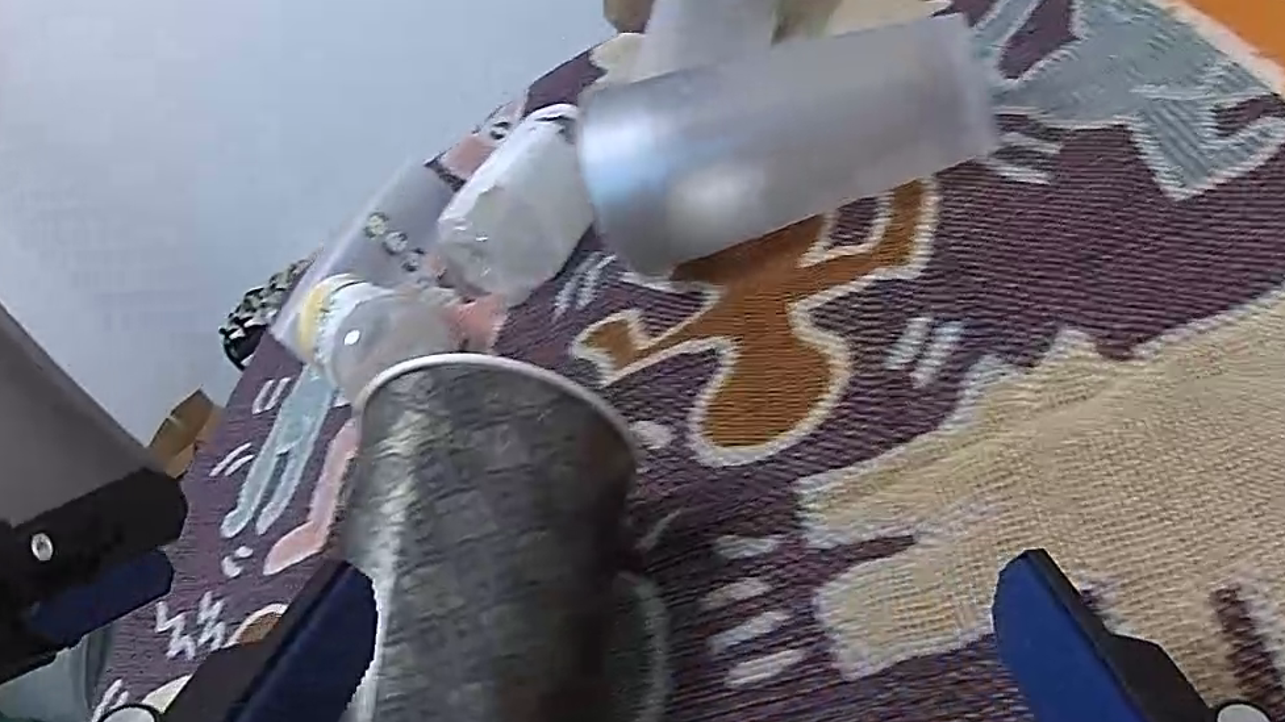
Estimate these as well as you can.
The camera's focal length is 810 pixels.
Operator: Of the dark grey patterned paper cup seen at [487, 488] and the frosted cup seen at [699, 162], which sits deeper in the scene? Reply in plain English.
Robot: Of the dark grey patterned paper cup seen at [487, 488] and the frosted cup seen at [699, 162], the one sitting further away is the frosted cup.
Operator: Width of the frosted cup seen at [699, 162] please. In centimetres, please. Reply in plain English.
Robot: The width across the frosted cup seen at [699, 162] works out to 6.6 cm.
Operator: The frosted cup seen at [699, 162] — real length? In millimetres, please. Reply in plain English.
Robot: Along its longest axis, the frosted cup seen at [699, 162] measures 154 mm.
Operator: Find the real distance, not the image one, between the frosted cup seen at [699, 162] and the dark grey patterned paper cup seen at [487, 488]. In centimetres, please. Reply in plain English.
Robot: The real-world distance between the frosted cup seen at [699, 162] and the dark grey patterned paper cup seen at [487, 488] is approximately 15.8 cm.
